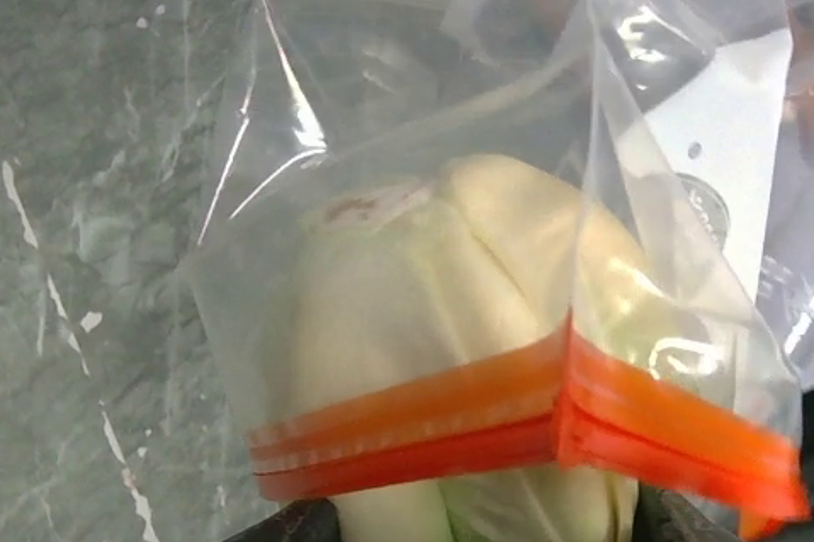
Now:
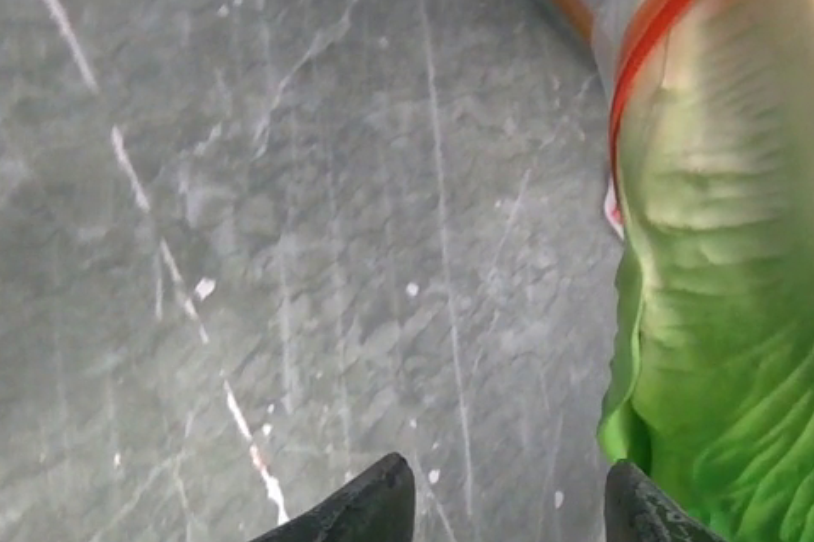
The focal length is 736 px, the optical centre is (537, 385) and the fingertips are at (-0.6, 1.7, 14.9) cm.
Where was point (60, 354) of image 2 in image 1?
out of view
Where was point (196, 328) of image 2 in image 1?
[78, 361]
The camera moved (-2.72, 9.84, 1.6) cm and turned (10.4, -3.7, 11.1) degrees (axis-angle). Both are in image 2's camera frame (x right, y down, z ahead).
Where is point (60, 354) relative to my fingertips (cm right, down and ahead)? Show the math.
Match in image 1: out of view, so can't triangulate
Depth by eye ≈ 23.8 cm
Right of the camera ≈ -15.6 cm
Down from the camera ≈ -1.0 cm
From the fingertips = (right, down, depth) - fingertips = (-15.6, -1.0, 23.8) - (-0.6, 1.7, 14.9) = (-15.0, -2.7, 8.9) cm
Between the fingers? no
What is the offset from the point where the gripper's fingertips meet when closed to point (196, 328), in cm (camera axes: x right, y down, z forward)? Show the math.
Match in image 1: (78, 361)
Lens distortion: small
Corrected for the turn = (78, 361) rotated by (-10.4, 3.7, -11.1) degrees = (149, 577)
Shift in y = 577 - 328 = 249 px
Pixels from centre = 577 - 385 = 192 px
Depth = (focal length * move down - pixels from centre * move ahead) / shift = (736 * 9.84 - 192 * 1.6) / 249 = (7242.24 - 307.2) / 249 = 6935.04 / 249 = 27.9 cm
Right of the camera = (x - centre x) * depth / focal length = (196 - 537) * 27.9 / 736 = -12.9 cm
Down from the camera = (y - centre y) * depth / focal length = (328 - 385) * 27.9 / 736 = -2.2 cm
From the fingertips = (right, down, depth) - fingertips = (-12.9, -2.2, 27.9) - (-0.6, 1.7, 14.9) = (-12.3, -3.9, 13.0) cm
Between the fingers? no
